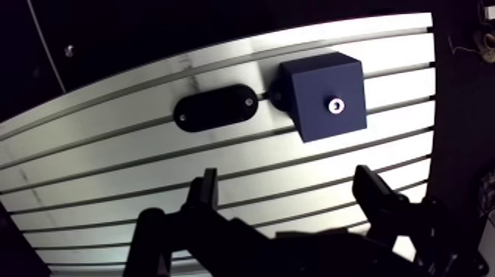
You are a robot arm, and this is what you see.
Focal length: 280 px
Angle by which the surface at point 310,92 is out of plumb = 88°
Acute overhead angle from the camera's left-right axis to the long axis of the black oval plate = 11°
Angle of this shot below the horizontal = 65°
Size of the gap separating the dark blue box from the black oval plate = 1.2in
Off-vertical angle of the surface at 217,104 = 84°
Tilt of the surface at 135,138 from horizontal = 0°
